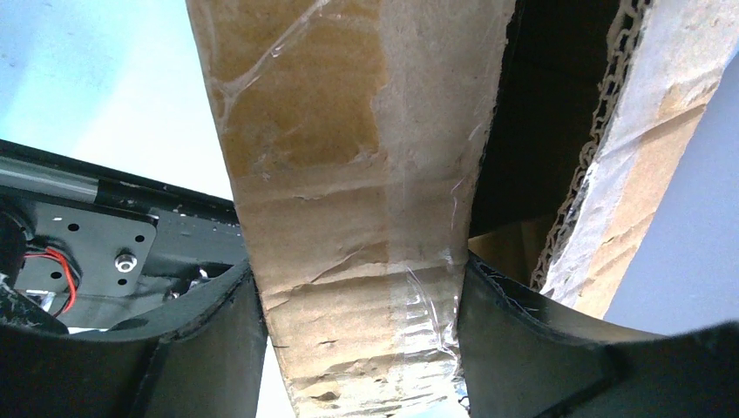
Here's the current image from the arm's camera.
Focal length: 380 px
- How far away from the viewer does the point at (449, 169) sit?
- 9.8 centimetres
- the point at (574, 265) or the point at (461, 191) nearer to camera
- the point at (461, 191)
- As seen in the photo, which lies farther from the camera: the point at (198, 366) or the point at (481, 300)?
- the point at (481, 300)
